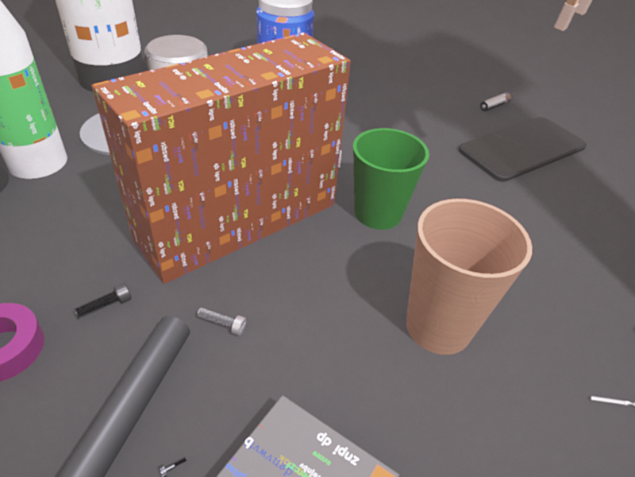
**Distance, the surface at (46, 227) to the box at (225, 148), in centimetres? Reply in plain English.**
Measured point to point, the surface at (46, 227) and the box at (225, 148) are 21.7 centimetres apart.

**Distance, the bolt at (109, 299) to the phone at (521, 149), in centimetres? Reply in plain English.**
Measured point to point, the bolt at (109, 299) and the phone at (521, 149) are 49.9 centimetres apart.

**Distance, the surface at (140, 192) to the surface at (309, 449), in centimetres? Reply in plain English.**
Measured point to point, the surface at (140, 192) and the surface at (309, 449) are 21.7 centimetres apart.

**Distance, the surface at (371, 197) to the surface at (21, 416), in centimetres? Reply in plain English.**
Measured point to point, the surface at (371, 197) and the surface at (21, 416) are 33.1 centimetres apart.

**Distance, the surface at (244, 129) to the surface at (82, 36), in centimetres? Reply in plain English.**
Measured point to point, the surface at (244, 129) and the surface at (82, 36) are 35.8 centimetres apart.

